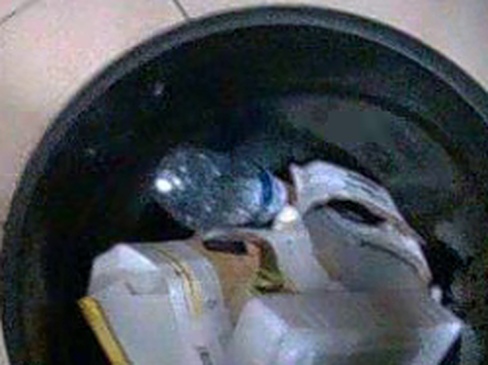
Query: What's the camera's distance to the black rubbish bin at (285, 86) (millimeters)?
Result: 443 mm
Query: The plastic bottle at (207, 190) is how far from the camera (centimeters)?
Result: 45.6 cm
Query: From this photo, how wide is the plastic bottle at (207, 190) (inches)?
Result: 1.8 in
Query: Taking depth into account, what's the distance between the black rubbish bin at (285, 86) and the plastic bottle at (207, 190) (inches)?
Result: 2.9 in
